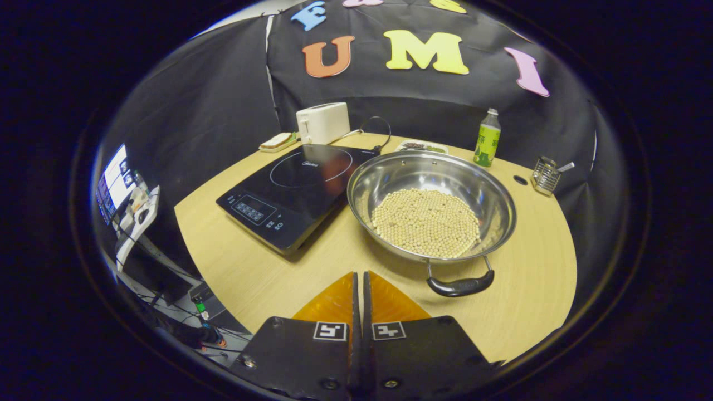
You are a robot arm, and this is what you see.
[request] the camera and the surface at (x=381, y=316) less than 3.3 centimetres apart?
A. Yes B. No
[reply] B. No
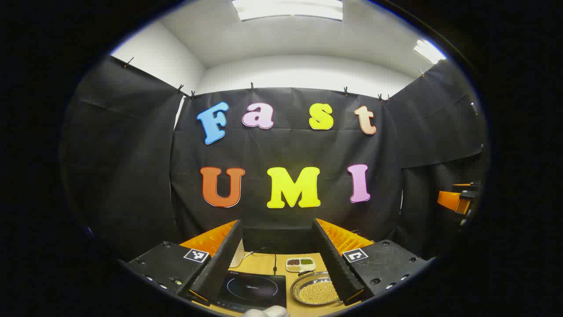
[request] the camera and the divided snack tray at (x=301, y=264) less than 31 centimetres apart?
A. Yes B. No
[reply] B. No
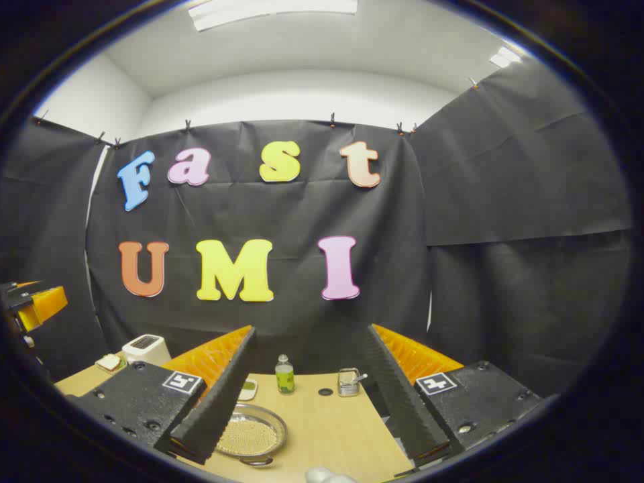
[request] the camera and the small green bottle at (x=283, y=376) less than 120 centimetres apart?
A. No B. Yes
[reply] B. Yes
